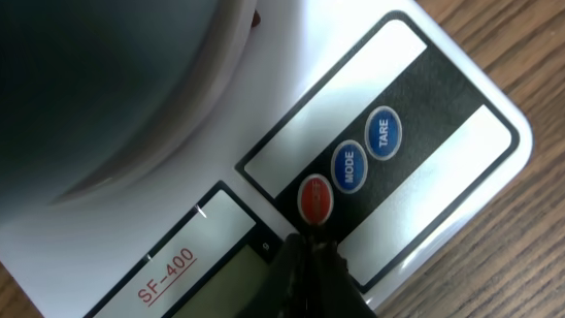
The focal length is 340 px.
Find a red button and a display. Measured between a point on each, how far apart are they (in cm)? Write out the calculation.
Red button: pixel (314, 199), depth ≈ 10.2 cm
Display: pixel (218, 266), depth ≈ 10.4 cm
Offset in the image plane ≈ 3.7 cm
Depth offset = 10.4 - 10.2 = 0.2 cm
Distance = sqrt(offset in the image plane^2 + depth offset^2) = sqrt(3.7^2 + 0.2^2) = 3.7 cm
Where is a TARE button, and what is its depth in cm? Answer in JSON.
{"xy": [384, 132], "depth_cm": 10.1}
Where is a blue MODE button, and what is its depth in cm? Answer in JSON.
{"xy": [343, 165], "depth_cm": 10.2}
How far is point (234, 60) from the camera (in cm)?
9.6
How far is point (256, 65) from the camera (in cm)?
10.2
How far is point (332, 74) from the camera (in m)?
0.101
